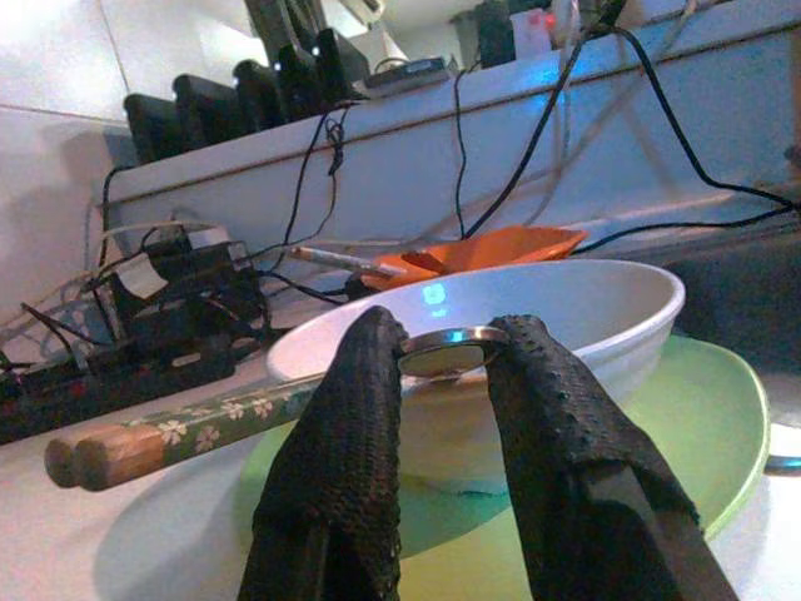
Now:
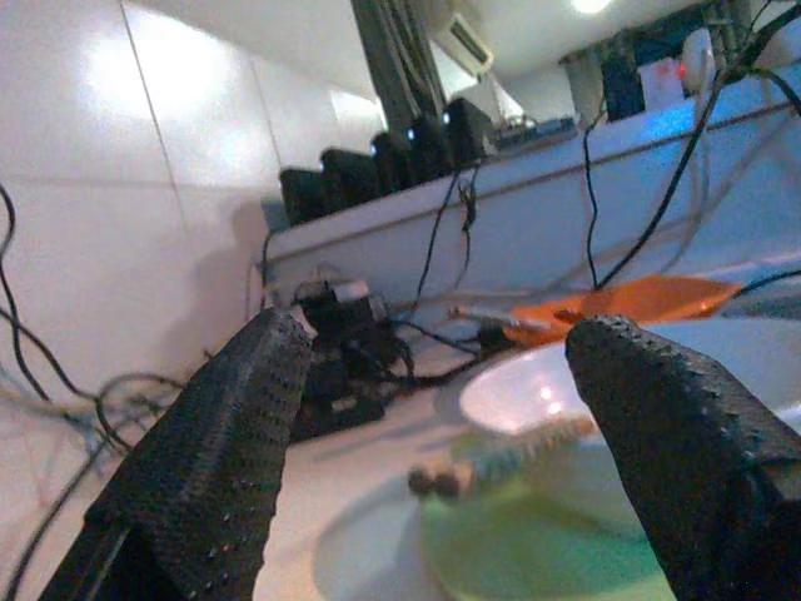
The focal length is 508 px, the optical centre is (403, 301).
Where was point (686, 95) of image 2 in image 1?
[552, 47]
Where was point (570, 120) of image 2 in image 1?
[440, 61]
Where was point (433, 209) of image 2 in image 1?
[300, 151]
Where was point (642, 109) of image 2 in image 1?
[513, 59]
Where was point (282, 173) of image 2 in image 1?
[126, 100]
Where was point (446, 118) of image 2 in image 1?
[315, 51]
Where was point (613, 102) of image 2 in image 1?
[486, 50]
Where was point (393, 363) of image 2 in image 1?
[250, 315]
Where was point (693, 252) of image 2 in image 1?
[554, 206]
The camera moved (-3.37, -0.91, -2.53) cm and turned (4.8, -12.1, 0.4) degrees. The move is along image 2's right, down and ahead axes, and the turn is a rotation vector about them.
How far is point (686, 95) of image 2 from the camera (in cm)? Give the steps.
Same point in image 1: (552, 47)
Lens distortion: small
Without the rotation = (552, 47) rotated by (-4.8, 12.1, -0.4) degrees = (668, 77)
Parallax in x = 668 - 686 = -18 px
Pixels from centre = 668 - 403 = 265 px
Depth = (focal length * move right - pixels from centre * move ahead) / parallax = (508 * (-3.37) - 265 * (-2.53)) / (-18) = (-1711.96 - (-670.45)) / (-18) = -1041.51 / (-18) = 57.9 cm
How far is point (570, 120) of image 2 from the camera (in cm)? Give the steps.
Same point in image 1: (440, 61)
Lens distortion: small
Without the rotation = (440, 61) rotated by (-4.8, 12.1, -0.4) degrees = (546, 103)
Parallax in x = 546 - 570 = -24 px
Pixels from centre = 546 - 403 = 143 px
Depth = (focal length * move right - pixels from centre * move ahead) / parallax = (508 * (-3.37) - 143 * (-2.53)) / (-24) = (-1711.96 - (-361.79)) / (-24) = -1350.17 / (-24) = 56.3 cm
